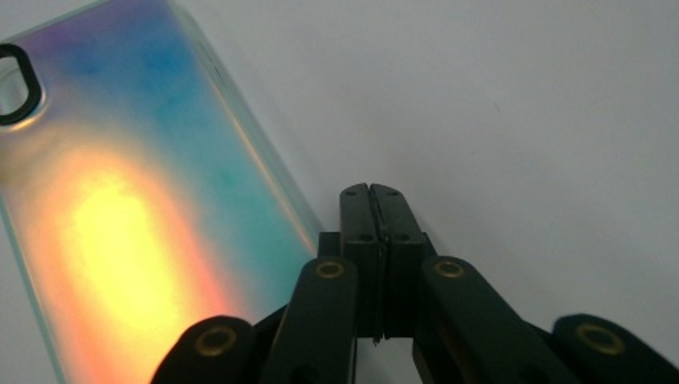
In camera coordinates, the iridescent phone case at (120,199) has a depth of 9.6 cm.
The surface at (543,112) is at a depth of 13.0 cm.
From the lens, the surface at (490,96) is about 13.1 cm away.
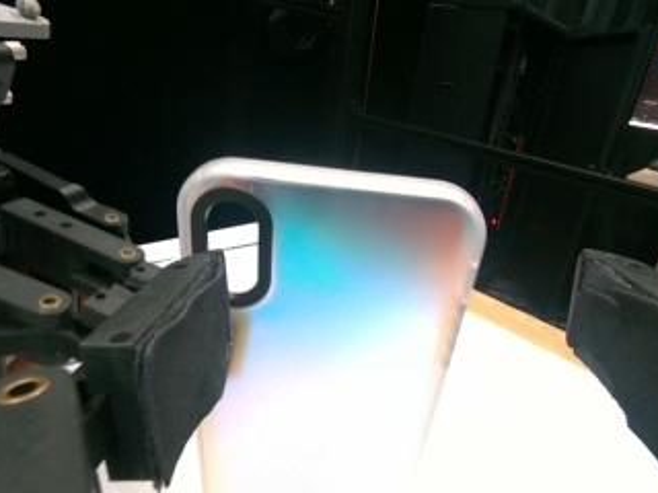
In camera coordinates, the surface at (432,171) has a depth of 153.3 cm.
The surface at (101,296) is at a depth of 13.0 cm.
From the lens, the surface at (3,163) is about 16.5 cm away.
